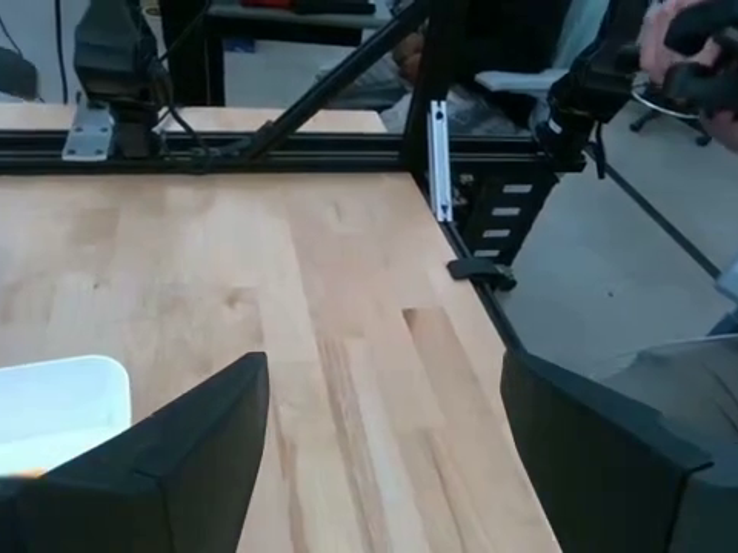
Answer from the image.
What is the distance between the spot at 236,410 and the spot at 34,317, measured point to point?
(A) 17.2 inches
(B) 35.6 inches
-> (A)
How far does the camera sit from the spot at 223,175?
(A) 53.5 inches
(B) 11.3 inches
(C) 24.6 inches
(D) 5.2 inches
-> (C)
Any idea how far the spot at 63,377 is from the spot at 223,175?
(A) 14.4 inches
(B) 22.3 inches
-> (A)
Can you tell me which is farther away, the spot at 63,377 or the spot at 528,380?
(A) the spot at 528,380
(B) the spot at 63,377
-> (B)
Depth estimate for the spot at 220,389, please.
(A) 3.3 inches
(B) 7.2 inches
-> (A)
